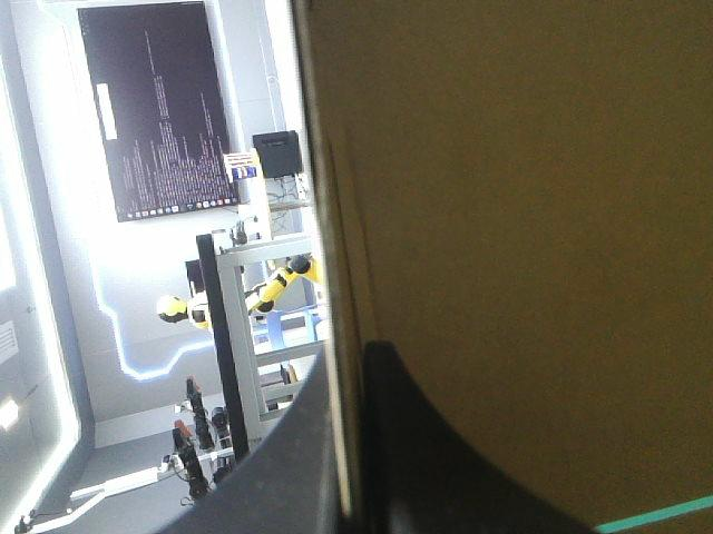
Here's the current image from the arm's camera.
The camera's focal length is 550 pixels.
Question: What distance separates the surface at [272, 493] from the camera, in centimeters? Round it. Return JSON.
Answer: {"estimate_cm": 7}

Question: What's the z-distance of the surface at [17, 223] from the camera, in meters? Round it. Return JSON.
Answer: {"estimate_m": 4.03}

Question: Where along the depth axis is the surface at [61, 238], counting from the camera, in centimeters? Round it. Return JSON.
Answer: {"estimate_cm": 440}

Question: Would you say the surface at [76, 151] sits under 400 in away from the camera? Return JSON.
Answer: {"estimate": true}

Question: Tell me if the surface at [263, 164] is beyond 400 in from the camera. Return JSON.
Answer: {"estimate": false}

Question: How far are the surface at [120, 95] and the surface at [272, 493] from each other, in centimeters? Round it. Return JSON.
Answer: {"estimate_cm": 487}

